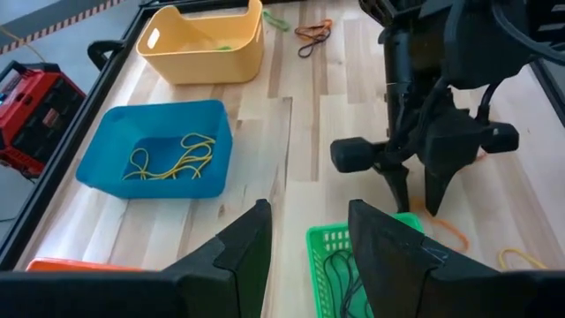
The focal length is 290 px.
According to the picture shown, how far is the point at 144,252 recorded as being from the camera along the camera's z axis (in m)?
0.365

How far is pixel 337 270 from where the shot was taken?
1.042 feet

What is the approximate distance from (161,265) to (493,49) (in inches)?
15.75

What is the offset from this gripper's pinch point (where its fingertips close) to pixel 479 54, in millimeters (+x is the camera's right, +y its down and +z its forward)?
(134, -98, 99)

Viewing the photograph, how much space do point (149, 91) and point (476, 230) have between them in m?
0.551

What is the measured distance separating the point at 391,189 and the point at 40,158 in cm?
173.3

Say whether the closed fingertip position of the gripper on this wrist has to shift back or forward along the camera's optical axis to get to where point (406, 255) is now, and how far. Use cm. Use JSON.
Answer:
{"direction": "back", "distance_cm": 4.5}

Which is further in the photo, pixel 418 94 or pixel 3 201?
pixel 3 201

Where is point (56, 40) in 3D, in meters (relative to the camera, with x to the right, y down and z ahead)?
(-1.859, -0.986, 2.295)

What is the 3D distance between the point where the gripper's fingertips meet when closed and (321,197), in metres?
0.264

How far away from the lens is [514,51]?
209 millimetres

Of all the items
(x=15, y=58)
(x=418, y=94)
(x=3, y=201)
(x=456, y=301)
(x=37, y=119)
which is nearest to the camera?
(x=456, y=301)

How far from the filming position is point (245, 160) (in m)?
0.417

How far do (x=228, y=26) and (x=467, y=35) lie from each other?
445 millimetres

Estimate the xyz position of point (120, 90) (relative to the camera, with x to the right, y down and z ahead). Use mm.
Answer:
(-313, -135, 540)

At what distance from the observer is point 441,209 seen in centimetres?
33.8

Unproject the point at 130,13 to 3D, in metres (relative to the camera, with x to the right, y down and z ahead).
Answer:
(-1.284, -1.226, 2.346)

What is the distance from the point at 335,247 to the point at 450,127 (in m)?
0.170

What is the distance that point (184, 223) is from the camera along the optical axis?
378 millimetres

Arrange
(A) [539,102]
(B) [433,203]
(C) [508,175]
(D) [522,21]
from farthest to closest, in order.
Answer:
1. (A) [539,102]
2. (C) [508,175]
3. (B) [433,203]
4. (D) [522,21]

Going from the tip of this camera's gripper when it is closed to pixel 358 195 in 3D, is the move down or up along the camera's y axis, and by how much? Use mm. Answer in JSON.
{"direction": "down", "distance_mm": 24}

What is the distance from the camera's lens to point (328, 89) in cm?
46.5

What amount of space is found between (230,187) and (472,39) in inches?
12.25

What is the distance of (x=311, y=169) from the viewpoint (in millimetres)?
393

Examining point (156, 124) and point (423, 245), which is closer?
point (423, 245)

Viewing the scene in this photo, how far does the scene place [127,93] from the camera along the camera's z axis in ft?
1.752

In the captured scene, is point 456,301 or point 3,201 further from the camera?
point 3,201
